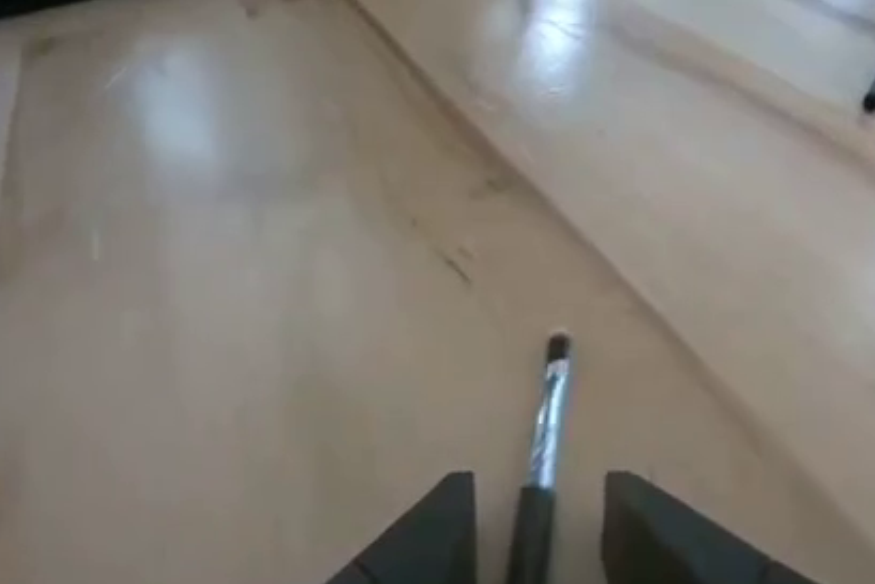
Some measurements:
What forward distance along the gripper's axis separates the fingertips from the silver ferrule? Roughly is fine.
0.03 m
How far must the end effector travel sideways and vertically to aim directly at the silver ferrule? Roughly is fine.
right by 0.00 m, then up by 0.01 m
